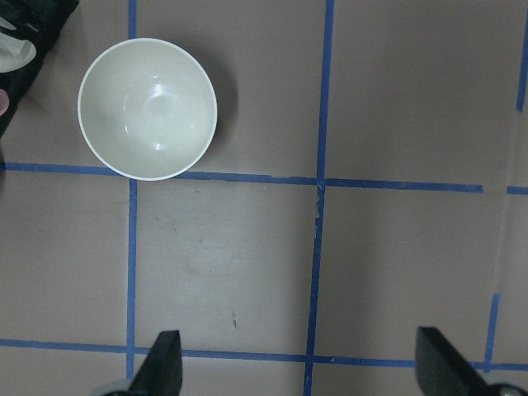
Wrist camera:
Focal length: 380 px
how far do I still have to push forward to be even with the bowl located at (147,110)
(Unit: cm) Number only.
31
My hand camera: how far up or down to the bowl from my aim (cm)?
up 13
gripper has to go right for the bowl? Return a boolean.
false
